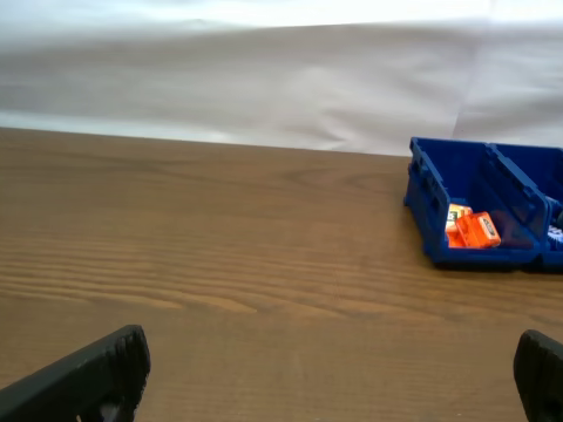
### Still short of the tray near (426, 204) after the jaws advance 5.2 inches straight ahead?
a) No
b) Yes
b

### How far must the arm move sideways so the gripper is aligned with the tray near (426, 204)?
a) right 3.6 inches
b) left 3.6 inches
a

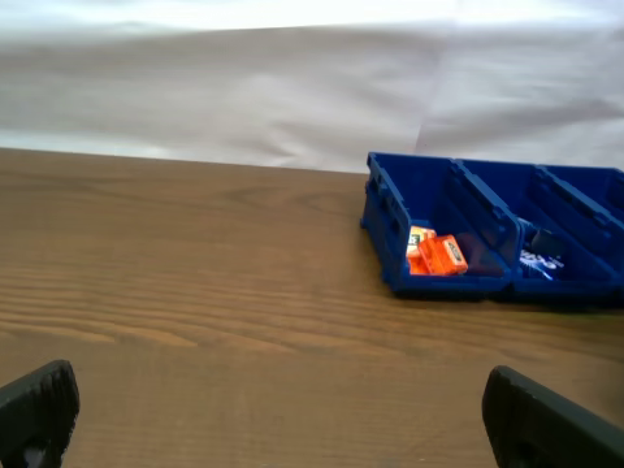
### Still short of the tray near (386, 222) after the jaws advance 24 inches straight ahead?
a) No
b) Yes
a

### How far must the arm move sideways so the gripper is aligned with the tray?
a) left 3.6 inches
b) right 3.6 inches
b

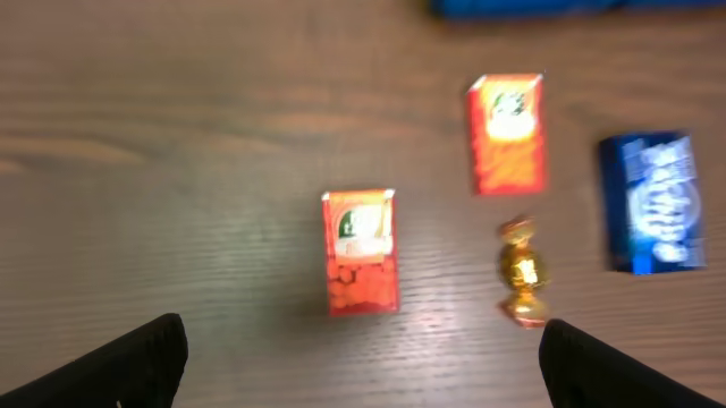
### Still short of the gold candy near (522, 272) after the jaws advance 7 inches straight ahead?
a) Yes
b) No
b

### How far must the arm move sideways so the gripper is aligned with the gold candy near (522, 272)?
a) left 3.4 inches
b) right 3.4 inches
b

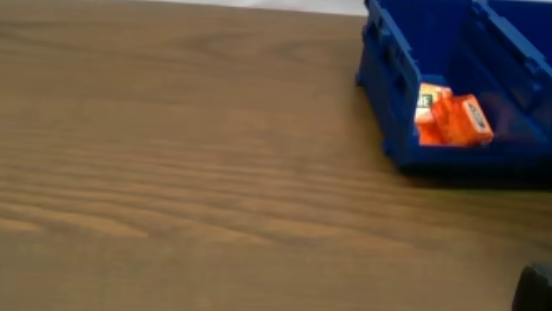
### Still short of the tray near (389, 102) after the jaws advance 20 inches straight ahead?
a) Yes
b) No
b

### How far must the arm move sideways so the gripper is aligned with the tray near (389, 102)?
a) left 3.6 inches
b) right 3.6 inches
b

